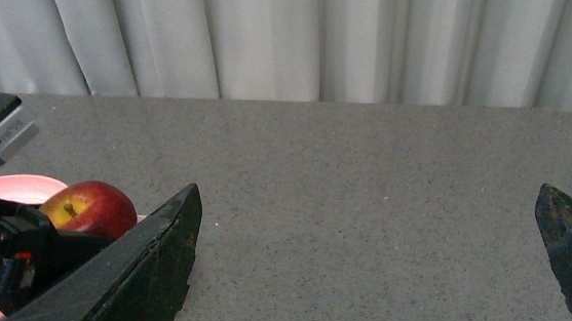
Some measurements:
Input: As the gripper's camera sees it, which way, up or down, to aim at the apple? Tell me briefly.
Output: Move the hand down.
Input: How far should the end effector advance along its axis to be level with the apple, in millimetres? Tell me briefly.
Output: Around 163 millimeters forward.
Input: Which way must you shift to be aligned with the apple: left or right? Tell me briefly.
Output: Left for the apple.
